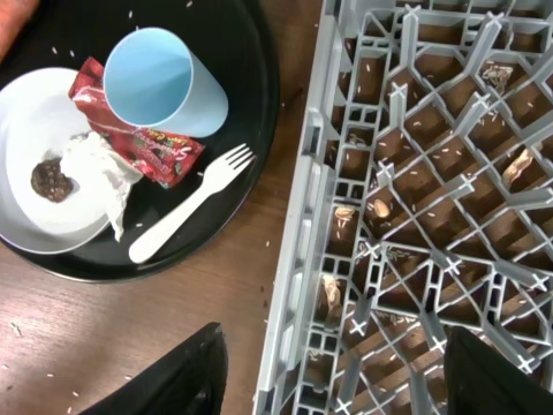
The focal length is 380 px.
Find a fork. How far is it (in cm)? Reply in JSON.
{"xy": [229, 165], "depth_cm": 35.3}
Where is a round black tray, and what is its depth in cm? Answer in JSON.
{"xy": [81, 27], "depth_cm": 39.5}
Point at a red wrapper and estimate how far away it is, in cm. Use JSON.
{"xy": [163, 153], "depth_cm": 35.7}
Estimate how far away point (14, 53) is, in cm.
40.8
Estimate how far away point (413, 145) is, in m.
0.32
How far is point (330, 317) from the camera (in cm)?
33.3
